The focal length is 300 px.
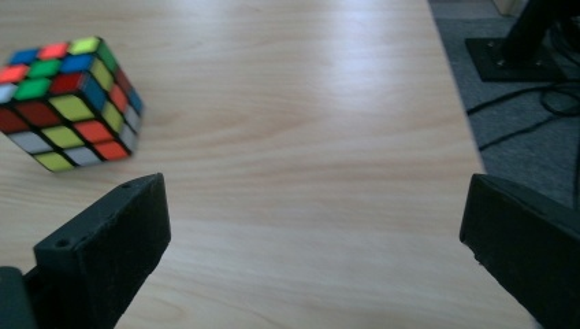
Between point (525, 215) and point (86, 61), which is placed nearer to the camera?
point (525, 215)

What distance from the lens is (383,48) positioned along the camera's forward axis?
0.815 ft

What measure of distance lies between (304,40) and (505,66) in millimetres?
1316

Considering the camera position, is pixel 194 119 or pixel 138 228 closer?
pixel 138 228

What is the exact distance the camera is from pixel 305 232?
0.508 ft

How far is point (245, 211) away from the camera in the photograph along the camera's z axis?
0.166 m

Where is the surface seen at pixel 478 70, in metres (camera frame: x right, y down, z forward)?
(0.776, -0.384, 1.212)

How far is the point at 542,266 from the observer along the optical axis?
2.48 inches

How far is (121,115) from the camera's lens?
19.2 centimetres

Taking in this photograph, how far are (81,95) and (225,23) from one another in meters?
0.182

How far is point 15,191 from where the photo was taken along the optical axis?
18.9 centimetres

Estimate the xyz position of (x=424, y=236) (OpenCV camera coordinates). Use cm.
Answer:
(6.8, 3.6, 14.8)

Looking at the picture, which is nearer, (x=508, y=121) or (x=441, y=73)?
(x=441, y=73)

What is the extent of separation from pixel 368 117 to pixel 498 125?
1119 millimetres

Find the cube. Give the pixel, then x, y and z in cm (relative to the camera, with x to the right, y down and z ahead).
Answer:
(64,103), at (-12.2, -3.3, 16.1)

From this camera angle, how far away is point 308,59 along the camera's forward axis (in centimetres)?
24.9

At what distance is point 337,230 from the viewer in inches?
6.06

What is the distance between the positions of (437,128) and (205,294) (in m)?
0.166
